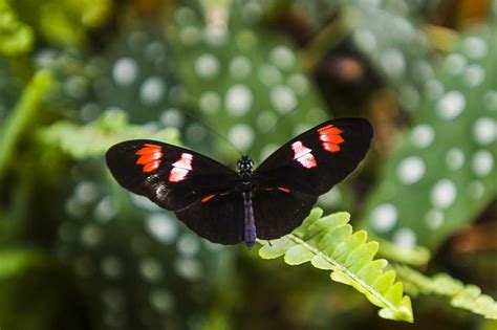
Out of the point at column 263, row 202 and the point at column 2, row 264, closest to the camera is the point at column 263, row 202.
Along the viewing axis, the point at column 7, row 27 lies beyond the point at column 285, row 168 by 9.2 centimetres.
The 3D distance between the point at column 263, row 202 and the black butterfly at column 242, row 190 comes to 0.6 centimetres.
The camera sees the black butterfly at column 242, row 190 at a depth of 31.0 centimetres.
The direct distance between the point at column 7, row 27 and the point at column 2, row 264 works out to 9.1 centimetres.
